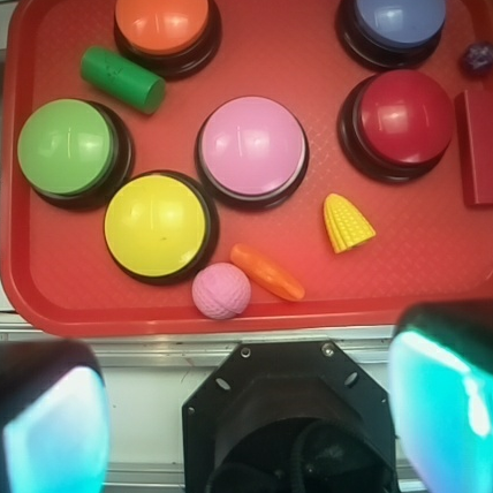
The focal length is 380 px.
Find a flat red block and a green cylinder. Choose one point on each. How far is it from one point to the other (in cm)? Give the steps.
Flat red block: at (484, 149), depth ≈ 28.4 cm
Green cylinder: at (122, 78), depth ≈ 27.6 cm
Gap across the image ≈ 27.9 cm
Depth gap = 28.4 - 27.6 = 0.8 cm
Straight-line distance = √(gap across the image² + depth gap²) = √(27.9² + 0.8²) = 27.9 cm
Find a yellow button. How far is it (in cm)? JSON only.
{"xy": [158, 225], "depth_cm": 25.3}
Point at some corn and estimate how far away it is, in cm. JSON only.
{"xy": [348, 222], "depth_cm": 27.6}
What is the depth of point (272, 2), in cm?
30.5
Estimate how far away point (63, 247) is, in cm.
28.8
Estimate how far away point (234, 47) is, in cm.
30.1
